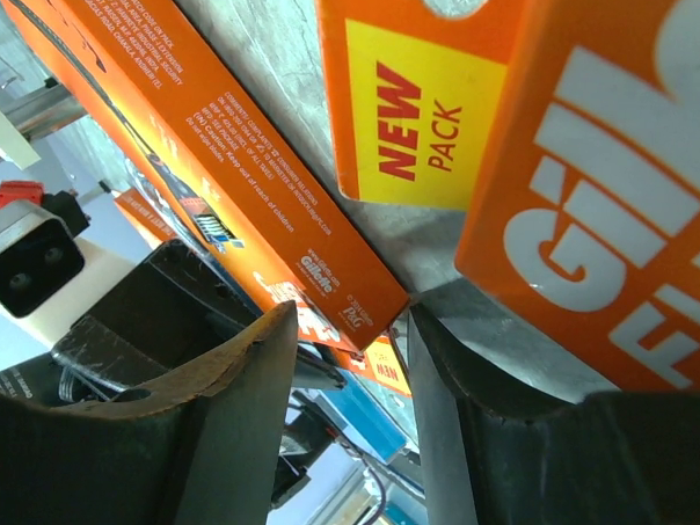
camera depth of the surface at (332, 170): 12.8 centimetres
depth at the surface at (255, 41): 11.1 centimetres
3D dist the surface at (255, 41) to the surface at (332, 170): 3.8 centimetres
greater camera distance (the surface at (321, 150), the surface at (179, 274)): The surface at (179, 274)
the surface at (327, 422) z-depth: 64.1 centimetres
viewer distance to the surface at (67, 112): 33.3 centimetres
